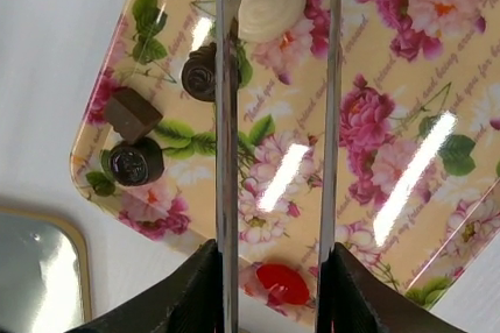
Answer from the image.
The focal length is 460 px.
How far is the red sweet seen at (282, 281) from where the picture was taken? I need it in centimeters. 26.0
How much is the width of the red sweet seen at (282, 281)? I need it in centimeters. 2.0
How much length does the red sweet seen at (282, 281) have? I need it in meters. 0.029
